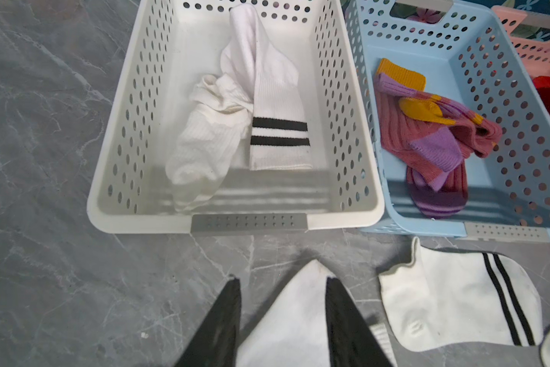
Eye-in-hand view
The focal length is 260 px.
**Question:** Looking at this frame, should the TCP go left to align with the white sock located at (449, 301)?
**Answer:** no

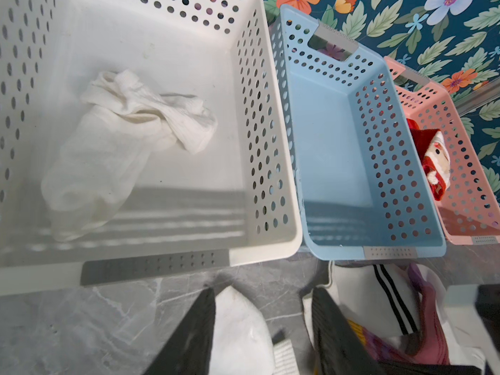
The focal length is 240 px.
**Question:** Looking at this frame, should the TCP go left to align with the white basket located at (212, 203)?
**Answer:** yes

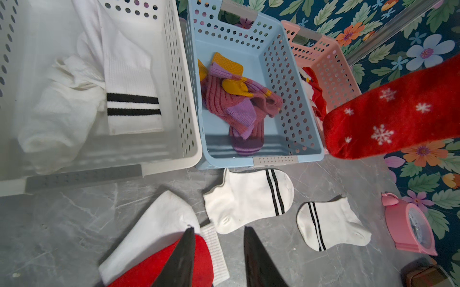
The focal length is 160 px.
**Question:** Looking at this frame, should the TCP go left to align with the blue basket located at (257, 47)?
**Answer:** no

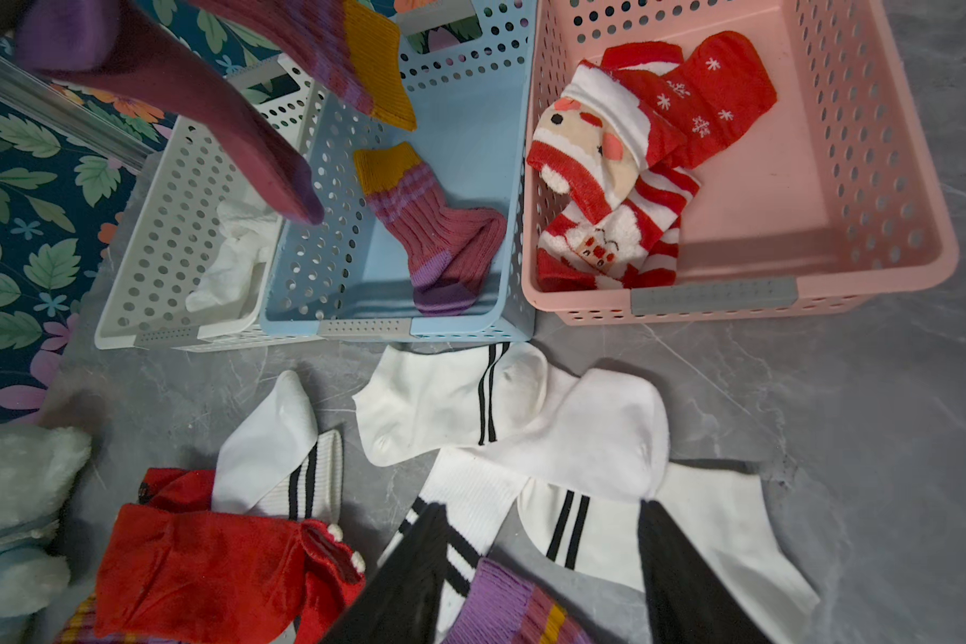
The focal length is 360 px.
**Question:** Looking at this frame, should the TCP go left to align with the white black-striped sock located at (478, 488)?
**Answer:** yes

